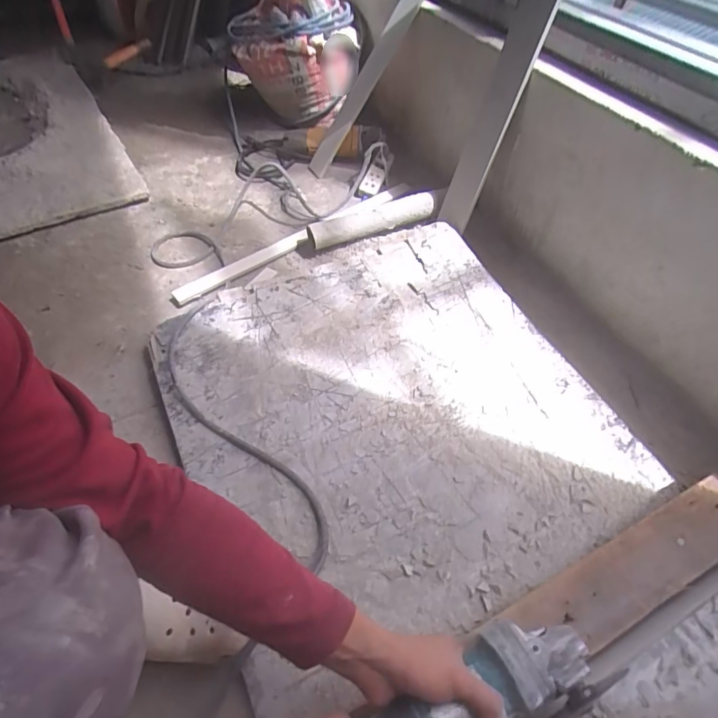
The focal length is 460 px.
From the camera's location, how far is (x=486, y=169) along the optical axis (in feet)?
2.637

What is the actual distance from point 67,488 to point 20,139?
1.112 meters

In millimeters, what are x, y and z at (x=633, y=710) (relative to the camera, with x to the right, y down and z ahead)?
(263, 338, 440)

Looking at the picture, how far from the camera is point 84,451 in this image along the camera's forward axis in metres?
0.278

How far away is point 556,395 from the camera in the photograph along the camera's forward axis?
70.6cm

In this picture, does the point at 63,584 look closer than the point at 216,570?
Yes

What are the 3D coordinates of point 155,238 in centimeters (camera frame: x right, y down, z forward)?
(-40.5, -24.0, 91.4)

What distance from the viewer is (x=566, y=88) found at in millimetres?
679

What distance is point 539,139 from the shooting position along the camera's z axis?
78.2 centimetres

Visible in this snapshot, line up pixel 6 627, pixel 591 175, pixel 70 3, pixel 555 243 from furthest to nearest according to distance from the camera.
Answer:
pixel 70 3 → pixel 555 243 → pixel 591 175 → pixel 6 627

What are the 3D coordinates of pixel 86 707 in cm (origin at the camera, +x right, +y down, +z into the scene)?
(-11.3, 14.4, 19.0)

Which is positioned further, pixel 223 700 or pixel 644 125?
pixel 644 125

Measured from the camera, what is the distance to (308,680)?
0.498 meters

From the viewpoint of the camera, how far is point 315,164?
1.036 m

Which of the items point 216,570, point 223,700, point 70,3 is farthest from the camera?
point 70,3

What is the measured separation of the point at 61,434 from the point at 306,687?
403mm

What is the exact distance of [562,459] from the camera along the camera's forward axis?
0.646 metres

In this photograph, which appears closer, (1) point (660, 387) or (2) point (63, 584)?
(2) point (63, 584)

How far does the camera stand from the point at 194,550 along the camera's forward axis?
0.356m

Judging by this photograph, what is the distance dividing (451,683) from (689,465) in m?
0.526

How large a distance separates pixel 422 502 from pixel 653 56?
668 millimetres

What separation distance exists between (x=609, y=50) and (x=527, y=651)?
756 mm

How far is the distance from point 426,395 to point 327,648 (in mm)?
394
